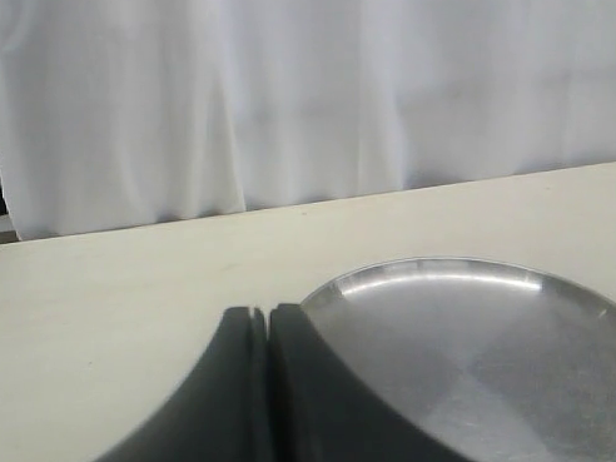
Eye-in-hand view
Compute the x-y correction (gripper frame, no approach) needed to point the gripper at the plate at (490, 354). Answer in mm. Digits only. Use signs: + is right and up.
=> (158, -174)
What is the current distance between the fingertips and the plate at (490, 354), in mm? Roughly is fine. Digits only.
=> 360
